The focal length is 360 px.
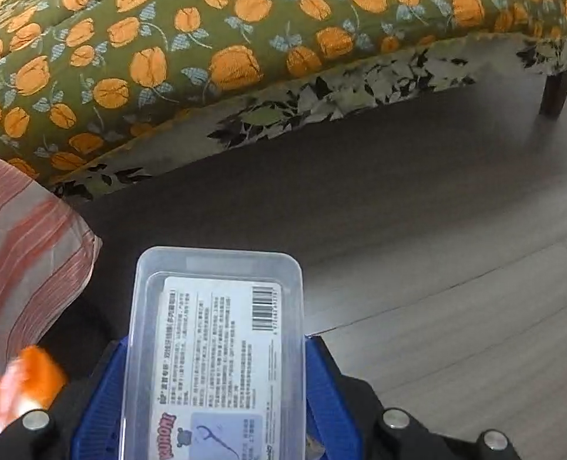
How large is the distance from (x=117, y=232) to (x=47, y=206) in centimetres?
34.8

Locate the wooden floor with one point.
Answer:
(507, 256)

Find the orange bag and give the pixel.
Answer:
(23, 390)

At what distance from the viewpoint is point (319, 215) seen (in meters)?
0.656

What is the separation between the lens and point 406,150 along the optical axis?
0.712m

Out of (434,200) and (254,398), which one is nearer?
(254,398)

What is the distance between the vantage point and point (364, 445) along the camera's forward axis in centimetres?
6.9

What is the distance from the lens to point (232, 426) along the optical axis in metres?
0.098

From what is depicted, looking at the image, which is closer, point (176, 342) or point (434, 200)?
point (176, 342)

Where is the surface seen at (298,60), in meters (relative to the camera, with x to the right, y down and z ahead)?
(0.022, -0.177, 0.350)

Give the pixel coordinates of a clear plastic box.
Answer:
(212, 379)

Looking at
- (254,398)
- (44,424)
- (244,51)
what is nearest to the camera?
(44,424)

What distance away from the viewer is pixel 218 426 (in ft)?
0.318

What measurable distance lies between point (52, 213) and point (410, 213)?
57.2 cm

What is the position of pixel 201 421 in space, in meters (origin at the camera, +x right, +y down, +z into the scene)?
(-0.023, 0.058, 0.096)

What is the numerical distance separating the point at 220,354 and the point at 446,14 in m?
0.432

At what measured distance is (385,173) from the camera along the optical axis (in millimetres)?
687

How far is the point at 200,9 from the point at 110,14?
10.6cm

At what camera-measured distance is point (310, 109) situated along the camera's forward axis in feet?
1.747

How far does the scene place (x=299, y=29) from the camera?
0.334m
